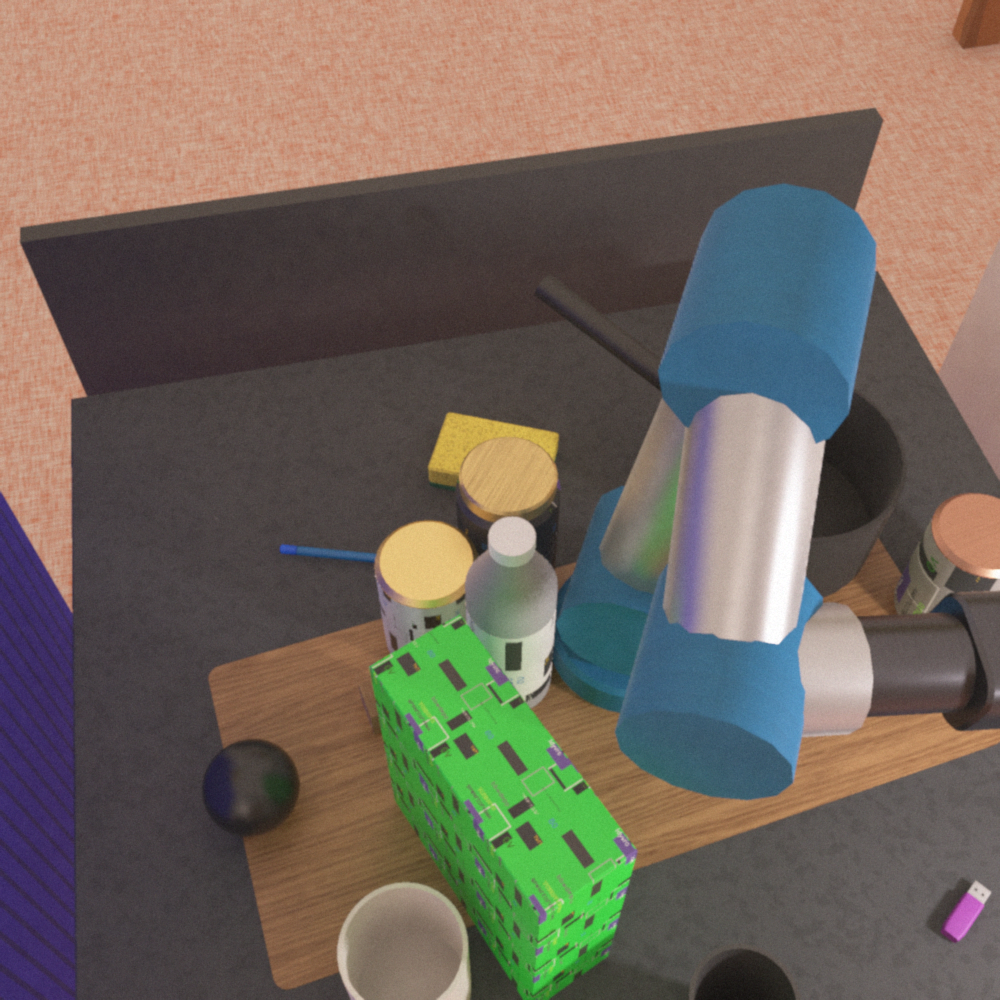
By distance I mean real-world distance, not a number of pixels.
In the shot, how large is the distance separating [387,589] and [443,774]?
0.684 feet

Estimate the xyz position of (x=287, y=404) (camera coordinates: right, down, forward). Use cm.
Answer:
(-19.2, -8.6, 106.1)

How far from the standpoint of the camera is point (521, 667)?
0.82 m

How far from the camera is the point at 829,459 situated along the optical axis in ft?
3.32

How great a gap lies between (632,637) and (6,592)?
646 millimetres

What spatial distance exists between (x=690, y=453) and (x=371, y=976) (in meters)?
0.41

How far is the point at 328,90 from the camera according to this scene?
8.137 ft

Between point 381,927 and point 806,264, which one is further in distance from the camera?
point 381,927

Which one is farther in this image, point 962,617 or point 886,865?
point 886,865

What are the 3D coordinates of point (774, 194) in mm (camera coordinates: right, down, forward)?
(140, -156, 600)

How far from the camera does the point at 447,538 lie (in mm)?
843

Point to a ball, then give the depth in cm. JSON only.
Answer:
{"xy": [250, 787], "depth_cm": 78.2}

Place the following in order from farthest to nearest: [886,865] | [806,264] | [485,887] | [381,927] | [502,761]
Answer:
1. [886,865]
2. [381,927]
3. [485,887]
4. [502,761]
5. [806,264]

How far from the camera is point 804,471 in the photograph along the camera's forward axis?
1.948ft

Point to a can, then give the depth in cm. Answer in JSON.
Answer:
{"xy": [421, 579], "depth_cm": 82.3}

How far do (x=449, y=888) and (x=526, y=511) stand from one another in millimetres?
265

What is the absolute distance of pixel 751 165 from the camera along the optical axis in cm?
113.2

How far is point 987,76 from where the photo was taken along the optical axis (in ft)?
8.24

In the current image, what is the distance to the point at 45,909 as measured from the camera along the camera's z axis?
107.1 cm
